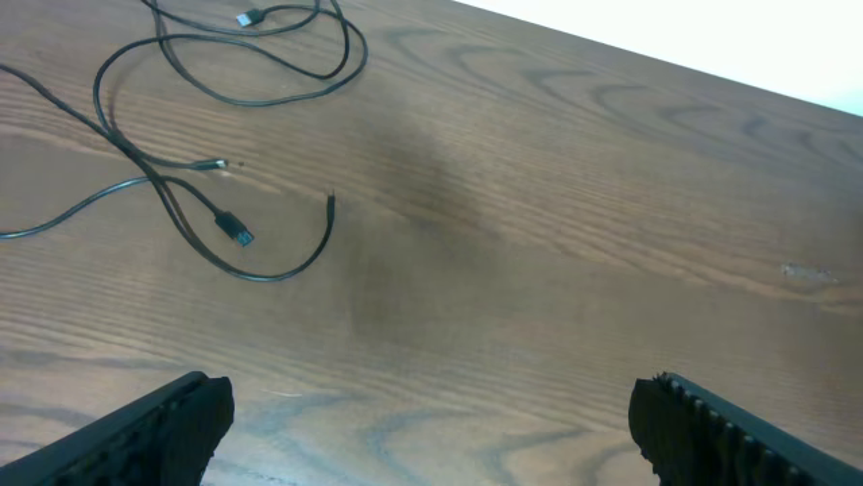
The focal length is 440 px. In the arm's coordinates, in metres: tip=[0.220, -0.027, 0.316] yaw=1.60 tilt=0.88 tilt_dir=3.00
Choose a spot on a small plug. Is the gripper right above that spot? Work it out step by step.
Small plug: pixel (229, 222)
Going straight down, the gripper lands at: (356, 422)
Error right in the image ≈ -0.138 m
Error up in the image ≈ 0.180 m
Image right, in the arm's axes = (cos(yaw), sin(yaw)) = (cos(1.60), sin(1.60)) = (-0.029, 1.000)
Image up, in the arm's axes = (-sin(yaw), cos(yaw)) = (-1.000, -0.029)
Move = error right × image right + error up × image up = -0.138 × (-0.029, 1.000) + 0.180 × (-1.000, -0.029) = (-0.176, -0.143) m
New position = tip + move = (0.220, -0.027) + (-0.176, -0.143) = (0.044, -0.170) m
Length of the move = √((-0.176)² + (-0.143)²) = 0.227 m
Lined up (within 0.02 m)? 0.227 ≥ 0.02, so no
